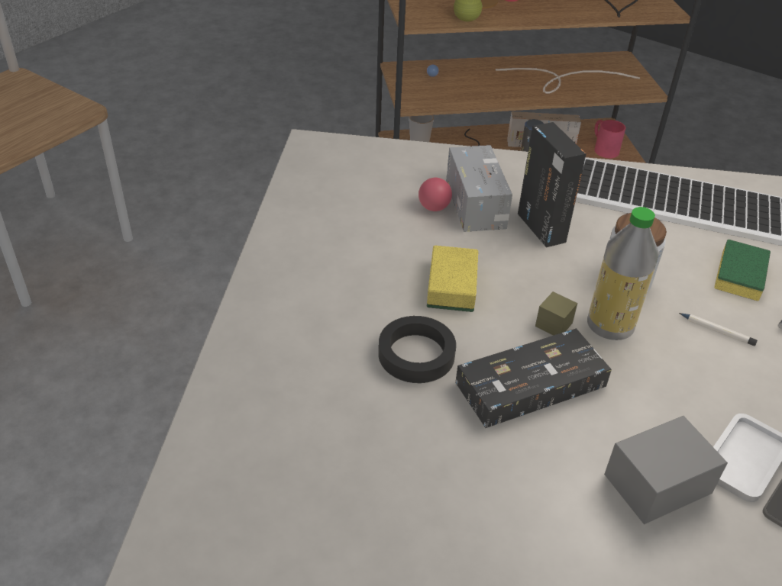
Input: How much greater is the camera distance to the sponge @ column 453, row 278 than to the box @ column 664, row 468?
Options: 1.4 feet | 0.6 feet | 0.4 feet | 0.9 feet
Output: 0.9 feet
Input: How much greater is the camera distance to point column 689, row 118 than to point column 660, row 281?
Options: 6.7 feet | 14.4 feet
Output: 6.7 feet
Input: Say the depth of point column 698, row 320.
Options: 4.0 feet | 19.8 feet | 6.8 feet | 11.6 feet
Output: 4.0 feet
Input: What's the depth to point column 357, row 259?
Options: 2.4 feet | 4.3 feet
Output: 4.3 feet
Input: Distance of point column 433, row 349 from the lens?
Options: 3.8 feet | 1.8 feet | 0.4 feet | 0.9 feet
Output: 3.8 feet
